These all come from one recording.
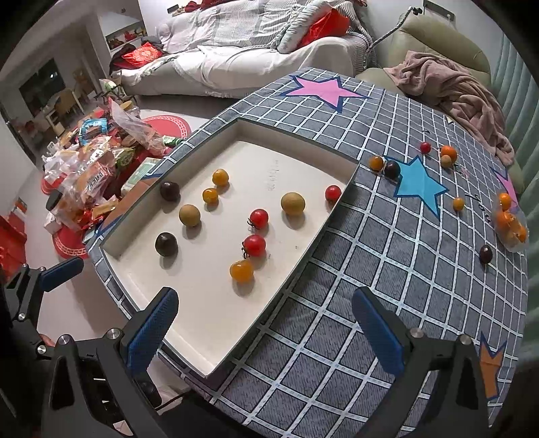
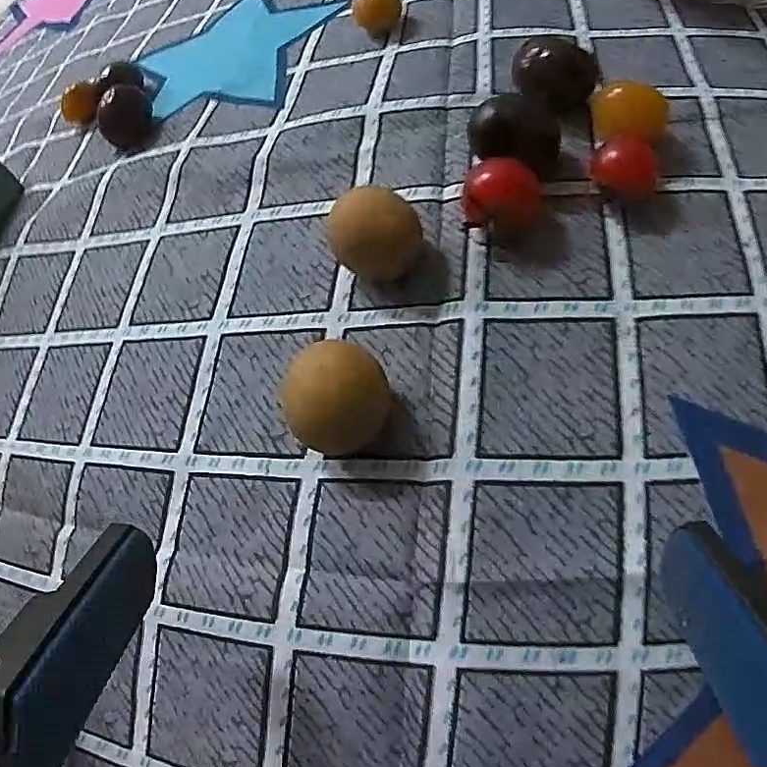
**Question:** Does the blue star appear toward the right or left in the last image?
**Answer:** left

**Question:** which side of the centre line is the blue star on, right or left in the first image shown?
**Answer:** right

